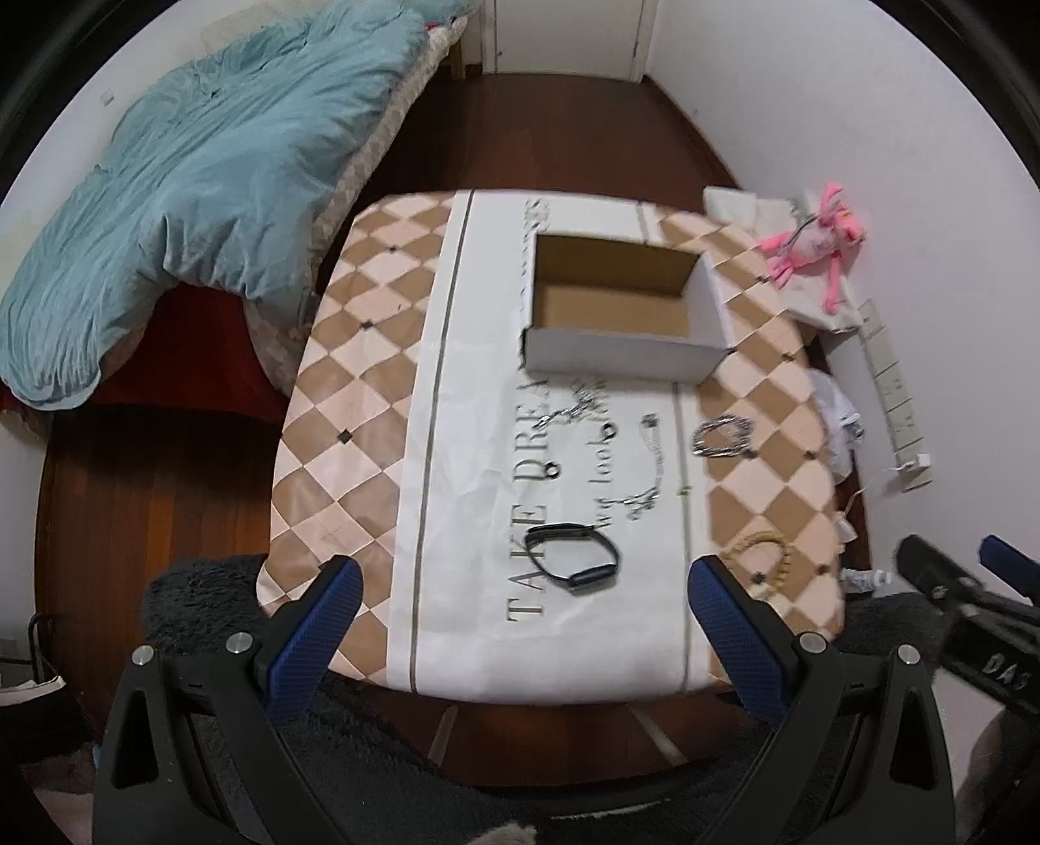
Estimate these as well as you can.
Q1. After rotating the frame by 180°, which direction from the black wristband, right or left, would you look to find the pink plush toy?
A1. Left

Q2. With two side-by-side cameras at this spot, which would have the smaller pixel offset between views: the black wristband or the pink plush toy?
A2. The pink plush toy

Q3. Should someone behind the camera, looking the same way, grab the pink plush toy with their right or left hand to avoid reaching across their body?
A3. Right

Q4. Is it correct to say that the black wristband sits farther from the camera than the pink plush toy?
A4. No

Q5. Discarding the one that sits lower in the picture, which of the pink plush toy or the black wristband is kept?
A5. The pink plush toy

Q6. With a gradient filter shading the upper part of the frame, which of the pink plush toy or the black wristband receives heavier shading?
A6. The pink plush toy

